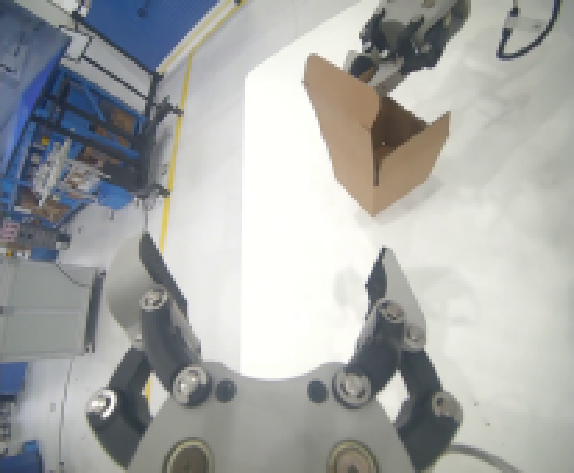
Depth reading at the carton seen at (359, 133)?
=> The carton seen at (359, 133) is at a depth of 5.8 inches.
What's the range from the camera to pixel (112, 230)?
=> Relative to the camera, pixel (112, 230) sits at a depth of 107.4 inches.
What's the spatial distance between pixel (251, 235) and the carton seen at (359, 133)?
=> A straight line from pixel (251, 235) to the carton seen at (359, 133) would be 13.1 inches long.
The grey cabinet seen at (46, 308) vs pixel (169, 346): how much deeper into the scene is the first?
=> Behind pixel (169, 346), at a greater camera distance, sits the grey cabinet seen at (46, 308), by 76.7 inches.
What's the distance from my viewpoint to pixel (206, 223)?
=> In camera coordinates, pixel (206, 223) has a depth of 62.5 inches.
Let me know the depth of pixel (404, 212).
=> The camera's distance to pixel (404, 212) comes out to 12.2 inches.
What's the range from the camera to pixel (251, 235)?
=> Pixel (251, 235) sits 17.9 inches from the camera.
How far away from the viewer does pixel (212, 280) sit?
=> Looking through the camera, pixel (212, 280) is about 55.7 inches away.
